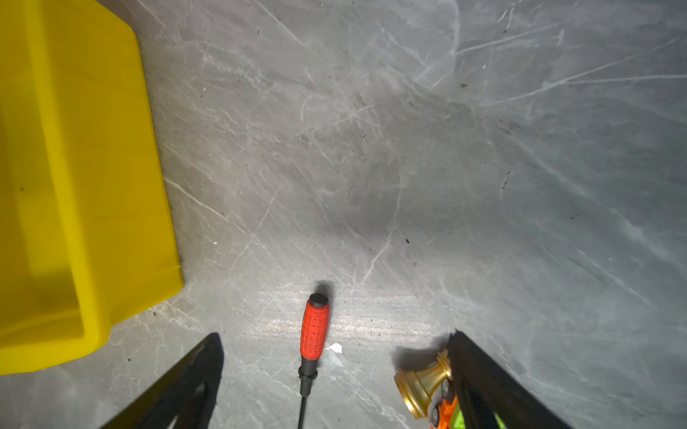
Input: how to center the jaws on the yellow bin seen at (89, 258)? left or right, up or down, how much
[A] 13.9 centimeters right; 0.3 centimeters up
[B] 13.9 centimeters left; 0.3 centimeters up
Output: B
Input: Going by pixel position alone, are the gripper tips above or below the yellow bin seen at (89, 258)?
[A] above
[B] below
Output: B
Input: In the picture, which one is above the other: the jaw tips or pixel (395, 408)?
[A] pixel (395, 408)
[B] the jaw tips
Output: B
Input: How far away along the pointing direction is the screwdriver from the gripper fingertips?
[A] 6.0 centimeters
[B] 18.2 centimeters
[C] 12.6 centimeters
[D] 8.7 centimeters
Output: A
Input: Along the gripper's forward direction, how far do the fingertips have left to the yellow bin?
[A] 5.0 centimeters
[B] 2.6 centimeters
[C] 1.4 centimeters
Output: A
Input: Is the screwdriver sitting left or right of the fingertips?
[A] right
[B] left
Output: B
